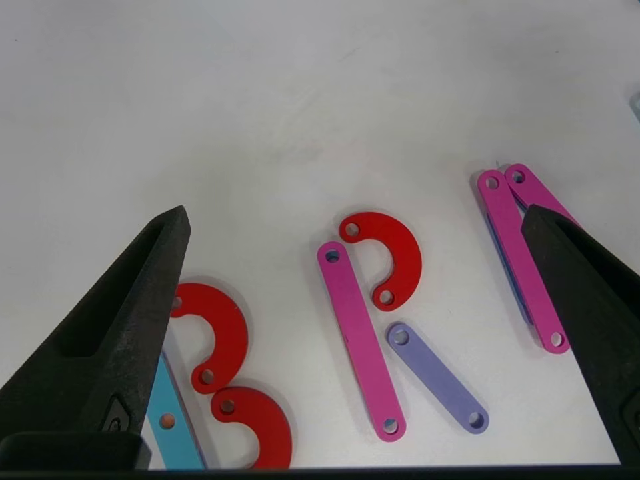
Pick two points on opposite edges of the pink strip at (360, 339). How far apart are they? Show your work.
Physical size ≈ 13.1 cm
Opposite edges: (327, 242), (394, 440)
Size in pixels = √((394 - 327)² + (440 - 242)²) = 209 px
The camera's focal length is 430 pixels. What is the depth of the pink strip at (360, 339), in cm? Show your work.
Distance = focal length × physical size / size in pixels = 430 × 13.1 / 209 = 27.0 cm
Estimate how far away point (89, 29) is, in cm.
31.0
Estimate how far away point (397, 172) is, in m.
0.304
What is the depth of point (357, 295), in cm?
27.8
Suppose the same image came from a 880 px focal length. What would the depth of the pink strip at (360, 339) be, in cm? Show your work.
Distance = focal length × physical size / size in pixels = 880 × 13.1 / 209 = 55.2 cm
